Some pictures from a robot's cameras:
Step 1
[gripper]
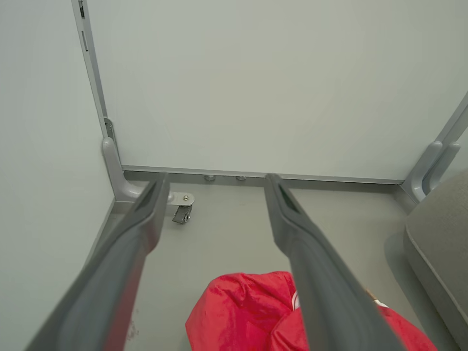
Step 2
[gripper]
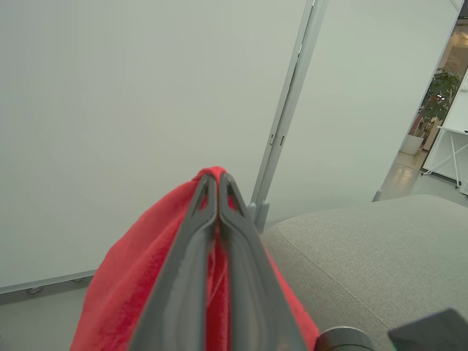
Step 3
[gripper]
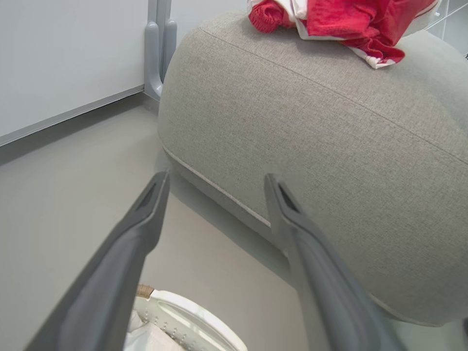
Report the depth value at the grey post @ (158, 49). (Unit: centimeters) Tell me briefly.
About 58.6 centimeters.

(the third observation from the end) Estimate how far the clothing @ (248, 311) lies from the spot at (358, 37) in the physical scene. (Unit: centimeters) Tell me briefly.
Best guess: 60.6 centimeters.

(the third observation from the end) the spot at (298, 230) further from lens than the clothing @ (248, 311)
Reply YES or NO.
NO.

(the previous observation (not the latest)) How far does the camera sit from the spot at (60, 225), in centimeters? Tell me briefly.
Approximately 52.5 centimeters.

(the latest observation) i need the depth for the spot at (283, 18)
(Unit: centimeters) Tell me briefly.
Somewhere near 28.7 centimeters.

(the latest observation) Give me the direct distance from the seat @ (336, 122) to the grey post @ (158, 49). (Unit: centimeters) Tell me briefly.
Approximately 51.1 centimeters.

